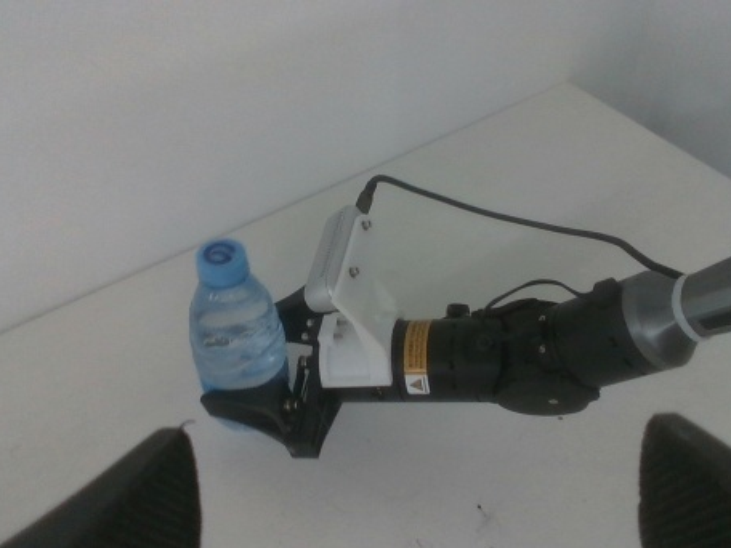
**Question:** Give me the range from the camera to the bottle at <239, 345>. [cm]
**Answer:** Its depth is about 46.1 centimeters.

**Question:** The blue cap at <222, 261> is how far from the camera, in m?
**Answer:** The depth is 0.447 meters.

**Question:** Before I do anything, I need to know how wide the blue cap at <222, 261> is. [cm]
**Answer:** Best guess: 2.9 centimeters.

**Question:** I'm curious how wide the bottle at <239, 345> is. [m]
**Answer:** Looks like 0.053 meters.

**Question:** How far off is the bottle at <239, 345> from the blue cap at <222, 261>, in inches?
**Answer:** It comes to 2.2 inches.

